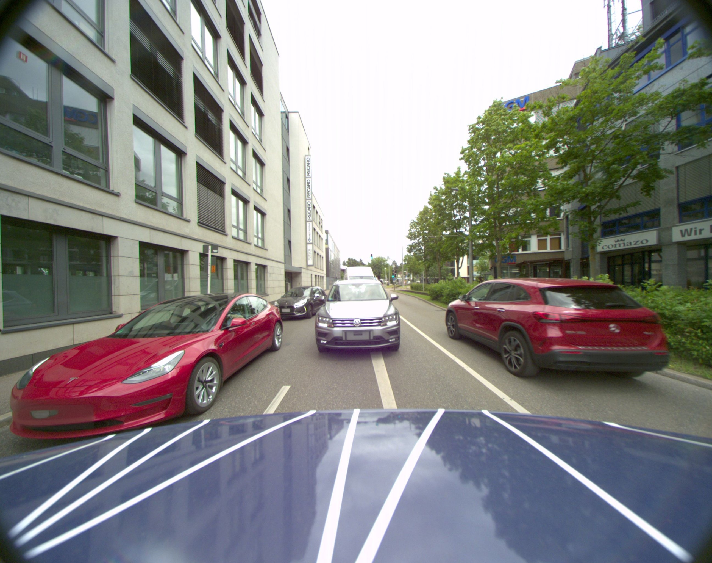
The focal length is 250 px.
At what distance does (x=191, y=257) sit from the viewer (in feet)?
30.3

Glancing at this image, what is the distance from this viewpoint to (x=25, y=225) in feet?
15.2

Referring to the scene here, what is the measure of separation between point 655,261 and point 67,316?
2637 centimetres

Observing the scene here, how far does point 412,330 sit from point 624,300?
618 cm

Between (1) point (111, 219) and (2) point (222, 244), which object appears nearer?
(1) point (111, 219)

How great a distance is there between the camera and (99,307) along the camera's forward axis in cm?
625

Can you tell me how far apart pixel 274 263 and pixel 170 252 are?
999 cm

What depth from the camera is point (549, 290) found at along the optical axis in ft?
11.9

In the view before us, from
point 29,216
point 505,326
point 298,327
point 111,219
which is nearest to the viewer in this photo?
point 505,326

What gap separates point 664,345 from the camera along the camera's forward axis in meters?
2.36

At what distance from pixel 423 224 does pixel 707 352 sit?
36623mm

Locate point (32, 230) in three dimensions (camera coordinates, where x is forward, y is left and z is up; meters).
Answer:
(4.82, 6.28, 1.04)

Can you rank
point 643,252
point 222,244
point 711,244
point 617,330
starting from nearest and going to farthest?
point 617,330 → point 222,244 → point 711,244 → point 643,252

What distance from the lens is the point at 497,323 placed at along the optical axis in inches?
176

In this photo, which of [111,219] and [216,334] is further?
[111,219]

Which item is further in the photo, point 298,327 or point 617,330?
point 298,327

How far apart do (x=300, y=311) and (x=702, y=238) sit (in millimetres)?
17891

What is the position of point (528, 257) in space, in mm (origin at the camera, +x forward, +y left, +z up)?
(27102, -18502, 2896)

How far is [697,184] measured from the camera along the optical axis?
37.0 ft

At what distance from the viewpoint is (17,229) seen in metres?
4.65

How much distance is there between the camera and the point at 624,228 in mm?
14464

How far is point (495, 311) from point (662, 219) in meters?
15.1

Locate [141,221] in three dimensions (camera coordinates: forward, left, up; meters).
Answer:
(7.14, 6.17, 1.78)
